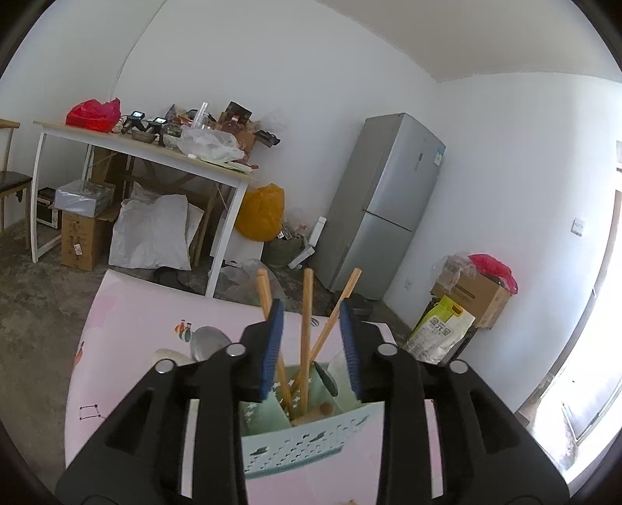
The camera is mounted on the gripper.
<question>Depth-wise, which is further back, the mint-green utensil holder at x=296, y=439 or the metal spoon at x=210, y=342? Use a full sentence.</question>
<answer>Out of the mint-green utensil holder at x=296, y=439 and the metal spoon at x=210, y=342, the one further from the camera is the metal spoon.</answer>
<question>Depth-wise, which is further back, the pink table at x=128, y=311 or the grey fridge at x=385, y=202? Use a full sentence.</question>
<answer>Out of the pink table at x=128, y=311 and the grey fridge at x=385, y=202, the one further from the camera is the grey fridge.</answer>
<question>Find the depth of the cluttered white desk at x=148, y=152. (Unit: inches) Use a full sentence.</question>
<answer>From the lens, the cluttered white desk at x=148, y=152 is about 26.2 in away.</answer>
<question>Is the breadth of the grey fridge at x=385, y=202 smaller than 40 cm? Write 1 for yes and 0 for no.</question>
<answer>0</answer>
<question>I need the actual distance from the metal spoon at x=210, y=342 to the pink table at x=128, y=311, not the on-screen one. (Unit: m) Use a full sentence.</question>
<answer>The segment joining the metal spoon at x=210, y=342 and the pink table at x=128, y=311 has a length of 0.261 m.</answer>
